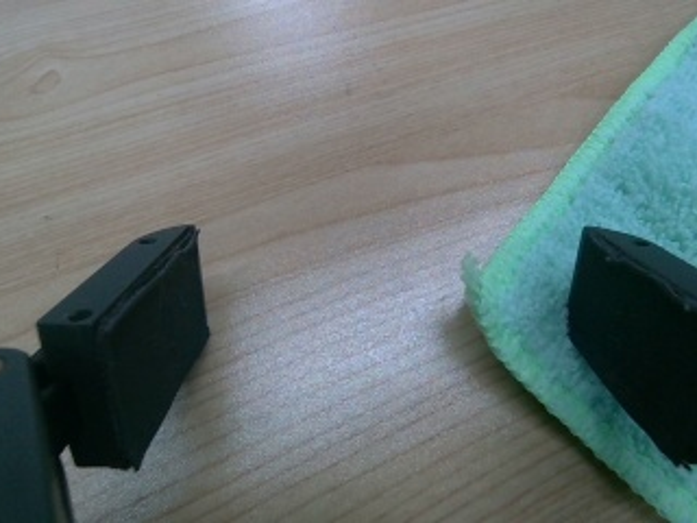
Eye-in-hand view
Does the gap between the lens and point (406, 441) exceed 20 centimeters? No.
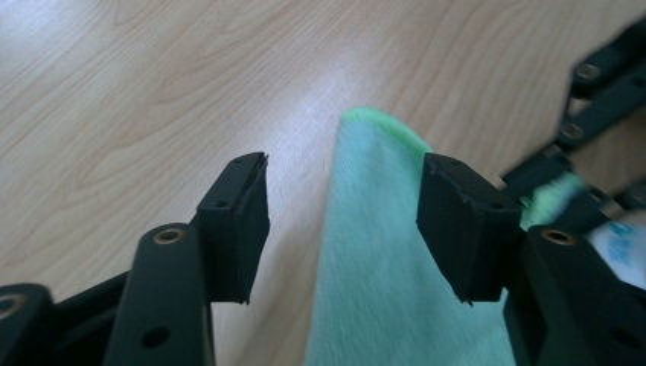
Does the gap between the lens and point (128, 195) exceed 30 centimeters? No.
